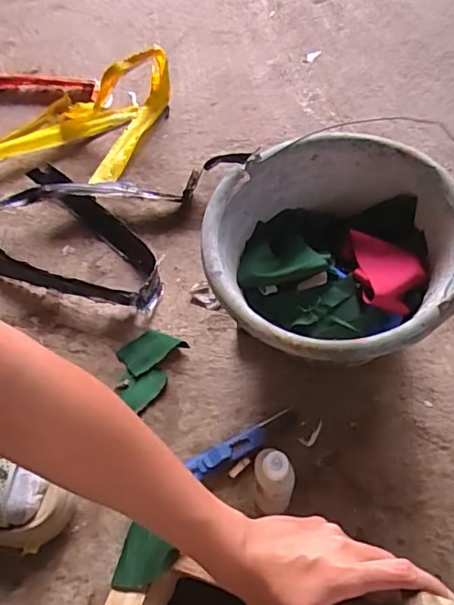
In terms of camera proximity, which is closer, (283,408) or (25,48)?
(283,408)

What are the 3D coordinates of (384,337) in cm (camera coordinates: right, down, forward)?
(12.8, 2.8, 41.1)

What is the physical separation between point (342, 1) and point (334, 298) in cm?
75.9

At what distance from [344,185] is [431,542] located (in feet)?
1.183

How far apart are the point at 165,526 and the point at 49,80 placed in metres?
0.797

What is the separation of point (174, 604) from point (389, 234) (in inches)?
15.97

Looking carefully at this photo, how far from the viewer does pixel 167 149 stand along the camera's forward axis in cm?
76.4

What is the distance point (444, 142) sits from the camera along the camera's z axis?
709 millimetres

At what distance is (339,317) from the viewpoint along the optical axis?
482 mm

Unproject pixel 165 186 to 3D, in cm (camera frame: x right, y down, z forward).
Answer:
(-8.8, -16.7, 72.8)

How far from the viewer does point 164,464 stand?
1.053ft

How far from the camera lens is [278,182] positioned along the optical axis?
542mm

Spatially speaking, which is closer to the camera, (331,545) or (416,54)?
(331,545)

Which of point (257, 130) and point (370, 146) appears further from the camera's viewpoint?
point (257, 130)

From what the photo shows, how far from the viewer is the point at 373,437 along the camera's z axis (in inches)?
20.55

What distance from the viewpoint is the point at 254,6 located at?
956mm

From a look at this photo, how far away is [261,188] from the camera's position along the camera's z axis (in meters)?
0.530

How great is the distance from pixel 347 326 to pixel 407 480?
16.1 cm

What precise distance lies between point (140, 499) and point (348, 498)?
0.256 m

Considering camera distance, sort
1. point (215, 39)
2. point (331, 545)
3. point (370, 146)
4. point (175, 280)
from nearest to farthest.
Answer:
point (331, 545), point (370, 146), point (175, 280), point (215, 39)

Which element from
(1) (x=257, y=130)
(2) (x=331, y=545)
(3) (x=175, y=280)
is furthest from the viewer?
(1) (x=257, y=130)

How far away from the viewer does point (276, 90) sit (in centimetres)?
82.5

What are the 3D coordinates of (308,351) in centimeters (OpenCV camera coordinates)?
(6.6, 3.8, 41.1)
